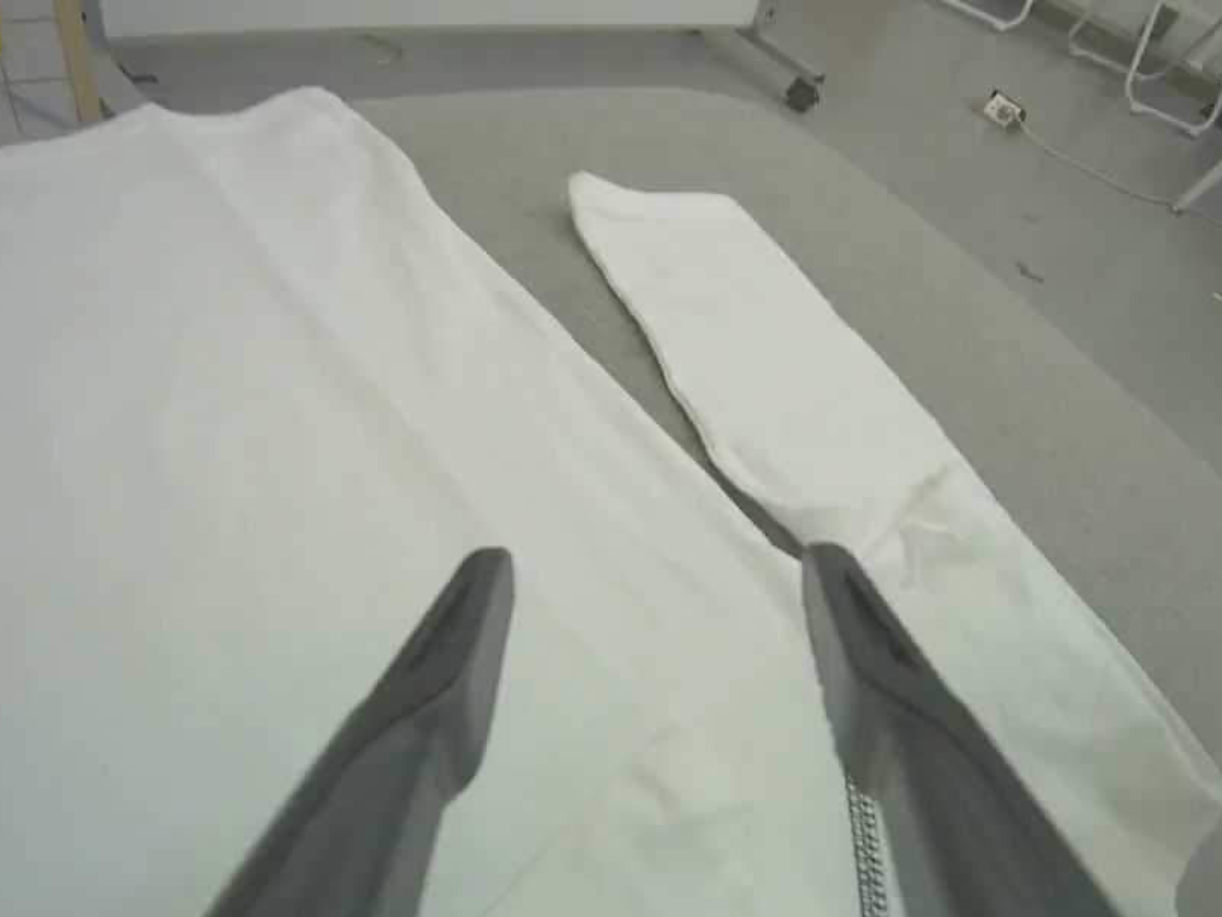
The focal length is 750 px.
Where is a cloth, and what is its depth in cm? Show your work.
Pixel: (831, 449)
Opposite edges: (586, 175), (1192, 853)
Size in pixels = √((1192 - 586)² + (853 - 175)²) = 909 px
Real size ≈ 33.5 cm
Depth = focal length × real size / size in pixels = 750 × 33.5 / 909 = 27.6 cm
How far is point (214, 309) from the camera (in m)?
0.22
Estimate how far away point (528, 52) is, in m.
1.18
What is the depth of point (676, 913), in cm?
15.9
